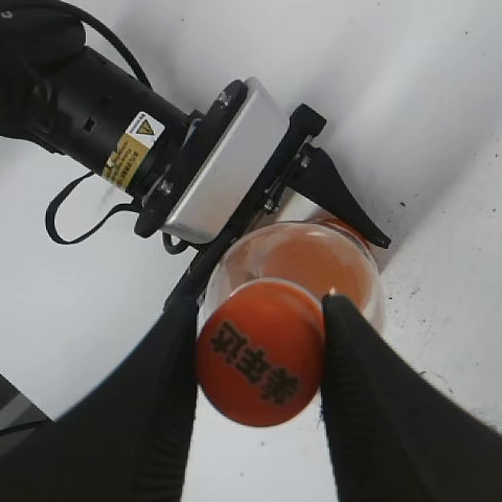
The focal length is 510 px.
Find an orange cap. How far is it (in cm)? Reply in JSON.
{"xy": [260, 344], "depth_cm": 11.0}
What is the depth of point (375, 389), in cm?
8.0
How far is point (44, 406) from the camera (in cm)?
39.6
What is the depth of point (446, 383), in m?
0.333
